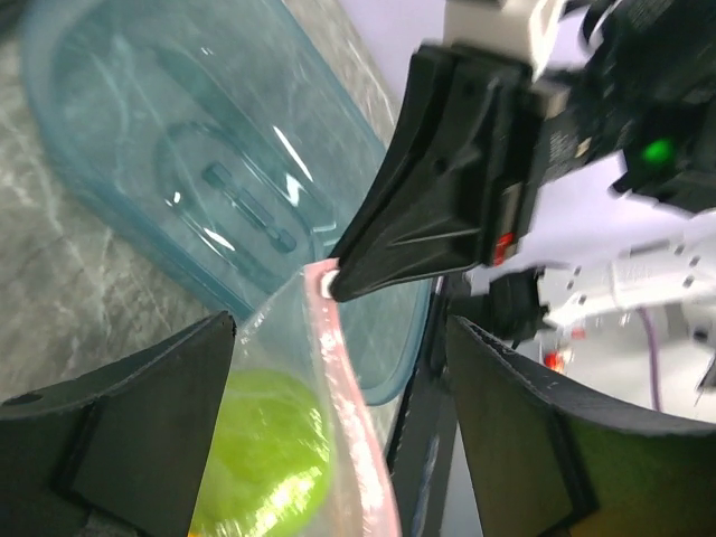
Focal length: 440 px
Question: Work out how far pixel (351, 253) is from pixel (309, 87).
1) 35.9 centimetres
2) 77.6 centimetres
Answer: 1

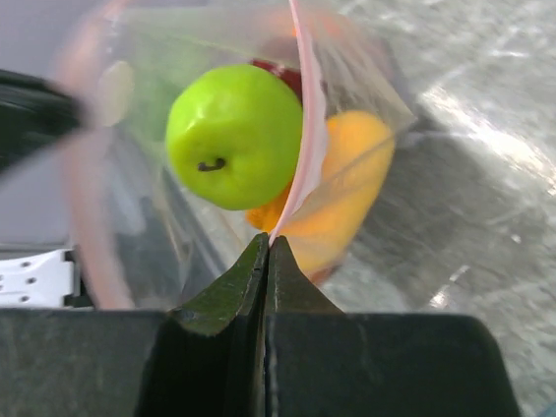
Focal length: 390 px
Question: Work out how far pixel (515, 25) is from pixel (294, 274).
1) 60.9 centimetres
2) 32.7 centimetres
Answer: 2

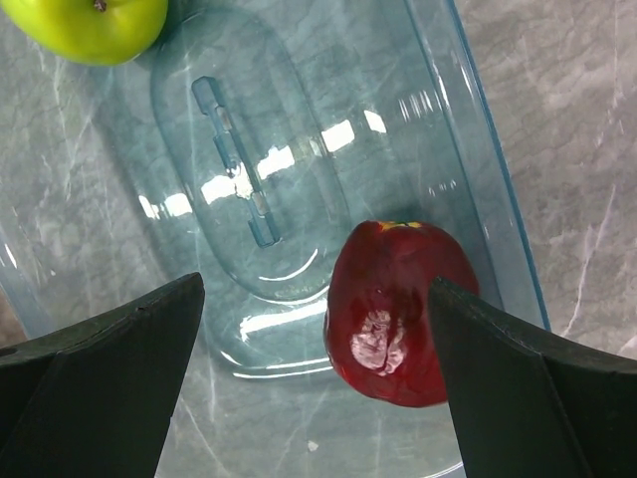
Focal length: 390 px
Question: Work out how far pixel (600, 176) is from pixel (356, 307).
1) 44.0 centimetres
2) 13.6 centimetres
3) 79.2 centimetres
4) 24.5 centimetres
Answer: 2

